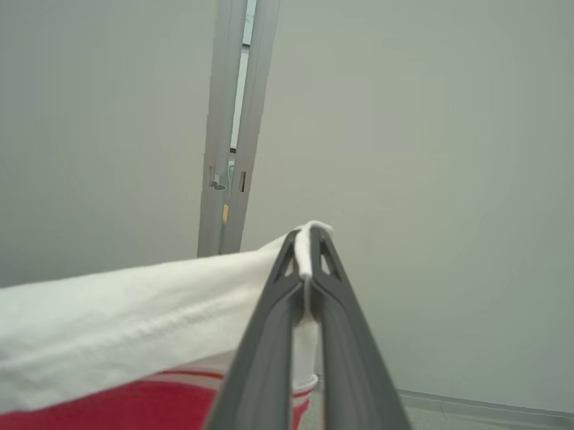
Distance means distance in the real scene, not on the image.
[request] Estimate the distance that separates pixel (387, 75) and pixel (510, 119). Answer in a sentence.
[reply] The distance of pixel (387, 75) from pixel (510, 119) is about 21 cm.
[request] Report the point-to-point distance between pixel (527, 59) and pixel (151, 212). Answer in a sentence.
[reply] Taking depth into account, pixel (527, 59) and pixel (151, 212) are 65 cm apart.
[request] Please report the distance between the lens and pixel (151, 212). Answer in a sentence.
[reply] The estimated depth of pixel (151, 212) from the camera is 53 cm.
[request] what is distance of pixel (240, 103) to the camera
Answer in a sentence.
[reply] The image puts pixel (240, 103) at a depth of 46 cm.
[request] Any idea how far pixel (240, 103) is from pixel (138, 122)? Answer in a sentence.
[reply] The distance separating pixel (240, 103) and pixel (138, 122) is roughly 17 cm.
[request] Along the viewing direction, how far away is pixel (387, 75)? Answer in a sentence.
[reply] The camera depth at pixel (387, 75) is 43 cm.
